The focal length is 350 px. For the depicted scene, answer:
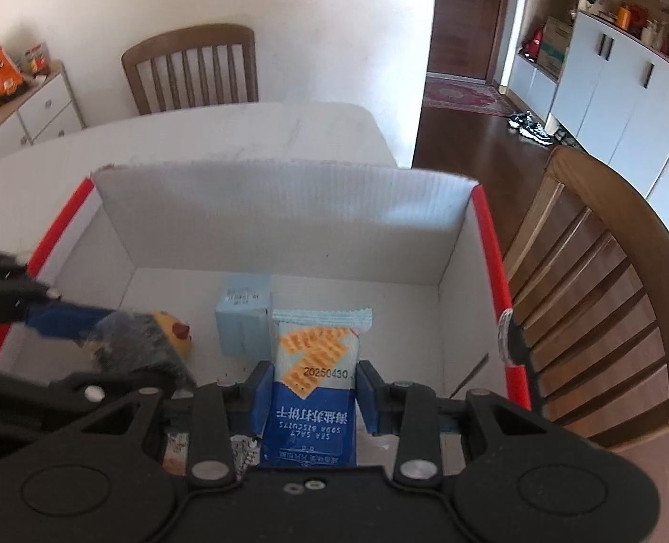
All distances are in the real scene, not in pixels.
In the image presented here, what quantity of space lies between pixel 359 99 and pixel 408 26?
32.2 cm

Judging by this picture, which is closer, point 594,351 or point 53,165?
point 53,165

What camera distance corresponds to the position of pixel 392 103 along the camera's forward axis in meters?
1.154

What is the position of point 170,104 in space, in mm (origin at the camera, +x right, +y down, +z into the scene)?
(-562, -595, 1046)

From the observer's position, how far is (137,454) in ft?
0.174

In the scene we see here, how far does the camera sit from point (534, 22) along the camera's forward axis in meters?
1.813

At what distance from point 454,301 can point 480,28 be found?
294.8 cm

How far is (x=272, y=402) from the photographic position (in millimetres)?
134

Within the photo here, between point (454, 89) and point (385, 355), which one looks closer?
point (385, 355)

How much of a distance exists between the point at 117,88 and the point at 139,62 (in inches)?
7.43

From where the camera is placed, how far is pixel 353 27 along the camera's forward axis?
0.930 meters

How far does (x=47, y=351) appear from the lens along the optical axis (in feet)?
0.563

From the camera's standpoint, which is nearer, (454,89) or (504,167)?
(504,167)

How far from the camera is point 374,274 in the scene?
11.11 inches

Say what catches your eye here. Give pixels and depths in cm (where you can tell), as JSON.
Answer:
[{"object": "wooden chair", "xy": [609, 294]}, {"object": "blue soda biscuit packet", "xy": [317, 360], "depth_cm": 14.4}, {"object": "low sideboard", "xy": [39, 109], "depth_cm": 76.8}, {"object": "yellow toy", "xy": [176, 334]}]

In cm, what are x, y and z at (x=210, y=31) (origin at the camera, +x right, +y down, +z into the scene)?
(-36.3, -73.9, 85.0)

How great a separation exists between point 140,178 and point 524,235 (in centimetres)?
60.7

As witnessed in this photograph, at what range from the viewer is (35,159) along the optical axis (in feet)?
1.476
